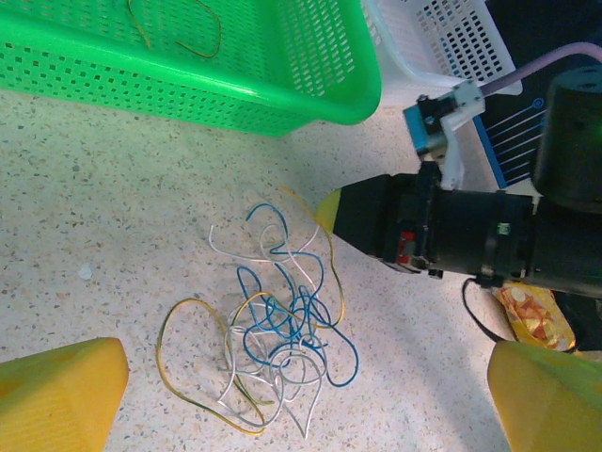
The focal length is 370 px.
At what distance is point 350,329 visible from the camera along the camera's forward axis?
1.106 feet

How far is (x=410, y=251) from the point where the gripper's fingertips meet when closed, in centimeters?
14.4

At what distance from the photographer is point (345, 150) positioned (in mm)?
419

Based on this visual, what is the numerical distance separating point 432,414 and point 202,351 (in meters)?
0.25

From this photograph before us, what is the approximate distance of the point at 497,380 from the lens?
0.295 feet

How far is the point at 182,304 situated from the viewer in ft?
0.84

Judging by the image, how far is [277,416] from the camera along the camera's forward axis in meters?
0.25

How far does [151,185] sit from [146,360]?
121 mm

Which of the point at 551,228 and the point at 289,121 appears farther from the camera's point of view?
the point at 289,121

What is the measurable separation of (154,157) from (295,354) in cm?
18.9

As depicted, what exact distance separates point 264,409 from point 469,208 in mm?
198

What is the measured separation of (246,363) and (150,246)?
0.11 metres

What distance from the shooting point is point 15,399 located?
6.3cm

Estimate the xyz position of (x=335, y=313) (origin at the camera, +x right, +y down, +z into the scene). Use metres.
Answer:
(0.031, 0.079, 0.333)

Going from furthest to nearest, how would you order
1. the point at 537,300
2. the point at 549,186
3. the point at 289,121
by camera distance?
the point at 537,300, the point at 289,121, the point at 549,186

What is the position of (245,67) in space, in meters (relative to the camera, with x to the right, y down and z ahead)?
(-0.055, -0.155, 0.357)

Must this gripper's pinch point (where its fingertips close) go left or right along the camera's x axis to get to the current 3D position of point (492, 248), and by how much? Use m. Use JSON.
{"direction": "right", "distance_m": 0.112}

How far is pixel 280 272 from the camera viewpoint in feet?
1.02

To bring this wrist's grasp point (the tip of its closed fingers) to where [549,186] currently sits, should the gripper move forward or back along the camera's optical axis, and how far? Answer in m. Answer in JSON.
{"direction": "forward", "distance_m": 0.093}

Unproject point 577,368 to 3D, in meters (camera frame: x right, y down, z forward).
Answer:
(0.056, 0.029, 0.073)

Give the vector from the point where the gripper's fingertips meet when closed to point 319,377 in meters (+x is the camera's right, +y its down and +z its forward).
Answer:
(0.014, 0.090, 0.207)

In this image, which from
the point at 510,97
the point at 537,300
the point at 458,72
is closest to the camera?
the point at 537,300

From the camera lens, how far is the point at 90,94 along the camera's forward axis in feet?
0.77

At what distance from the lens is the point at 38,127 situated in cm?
23.7

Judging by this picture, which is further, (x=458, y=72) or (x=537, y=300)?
(x=458, y=72)

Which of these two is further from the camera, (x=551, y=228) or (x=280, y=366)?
(x=280, y=366)

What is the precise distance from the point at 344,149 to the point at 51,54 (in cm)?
29.4
